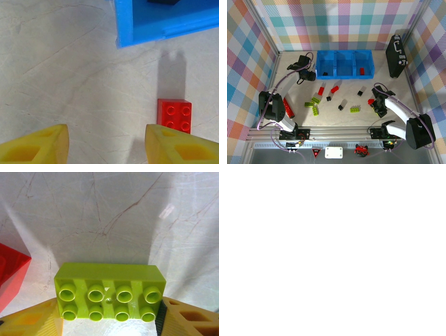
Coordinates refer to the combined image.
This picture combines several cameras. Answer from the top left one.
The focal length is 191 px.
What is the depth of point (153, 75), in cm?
21.9
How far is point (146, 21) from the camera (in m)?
0.217
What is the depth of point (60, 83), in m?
0.219
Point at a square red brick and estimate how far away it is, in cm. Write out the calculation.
Location: (174, 115)
Edges: (157, 114), (191, 116)
Size in the image = sqrt((191 - 157)^2 + (116 - 114)^2) = 34 px
Physical size ≈ 3.5 cm
Depth = focal length * physical size / size in the image = 191 * 3.5 / 34 = 19.7 cm
